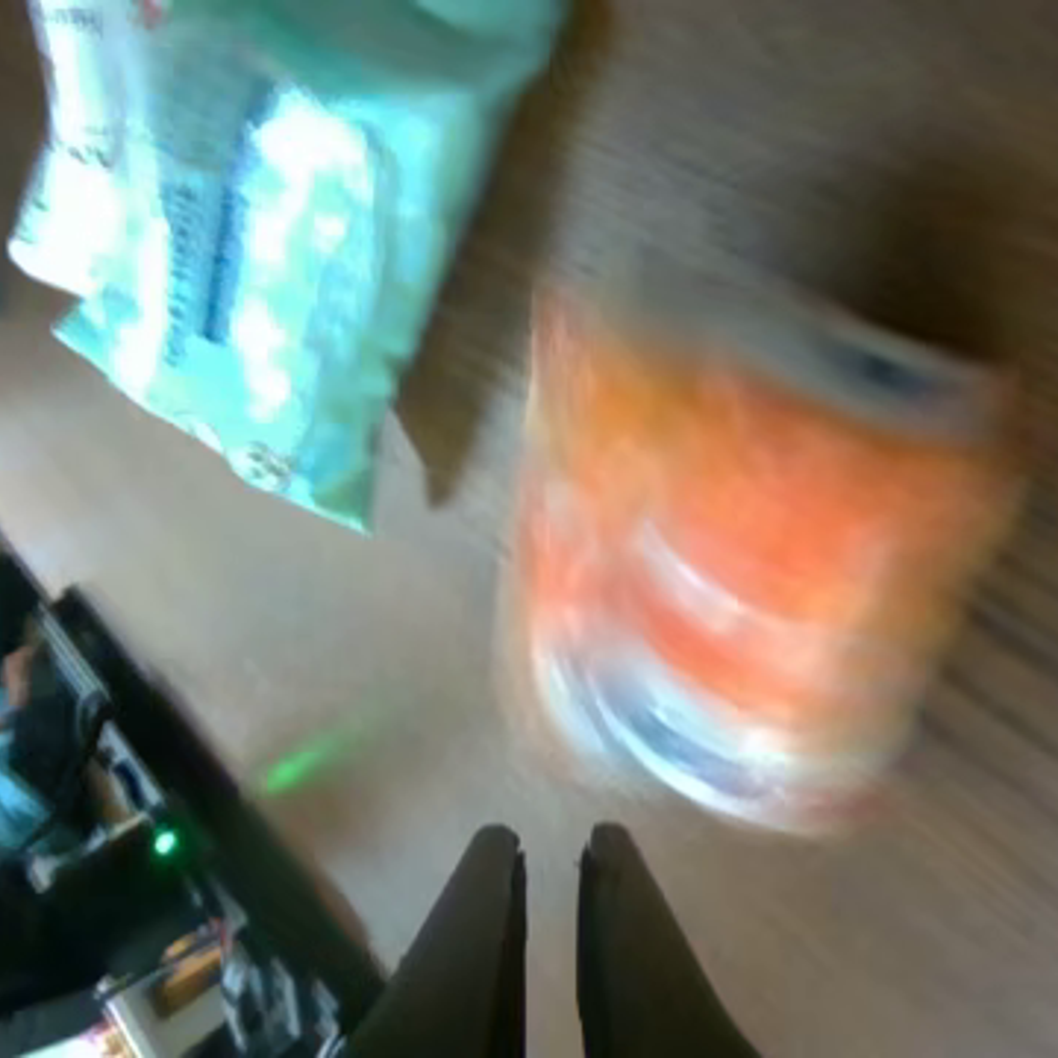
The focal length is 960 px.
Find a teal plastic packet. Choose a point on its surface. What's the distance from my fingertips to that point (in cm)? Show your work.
Where the fingertips would meet: pixel (539, 877), depth ≈ 9.5 cm
Teal plastic packet: pixel (324, 104), depth ≈ 14.5 cm
Forward = object depth - fingertip depth = 14.5 - 9.5 = 5.0 cm
Right of the fingertips ≈ -3.3 cm
Down from the fingertips ≈ -9.9 cm
Total distance = √(forward² + right² + down²) = √(5.0² + (-3.3)² + (-9.9)²) = 11.6 cm
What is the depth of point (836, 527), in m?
0.10
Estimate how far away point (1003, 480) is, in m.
0.12
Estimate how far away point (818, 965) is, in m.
0.18
